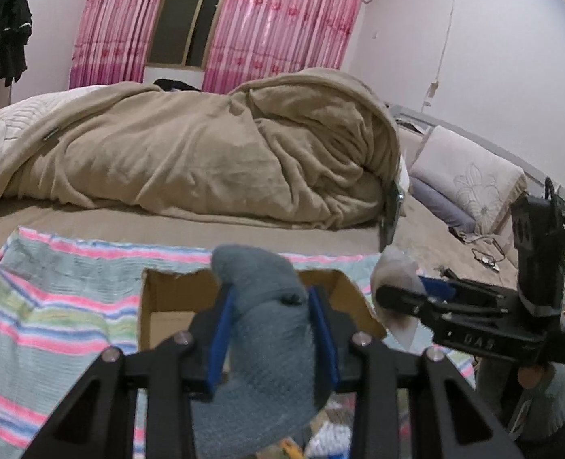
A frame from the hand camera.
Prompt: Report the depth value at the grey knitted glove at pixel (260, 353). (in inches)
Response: 4 in

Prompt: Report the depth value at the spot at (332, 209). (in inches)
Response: 24 in

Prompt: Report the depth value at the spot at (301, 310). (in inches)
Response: 4 in

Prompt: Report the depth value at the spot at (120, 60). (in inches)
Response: 68 in

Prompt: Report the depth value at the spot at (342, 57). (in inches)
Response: 98 in

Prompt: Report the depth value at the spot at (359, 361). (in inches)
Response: 3 in

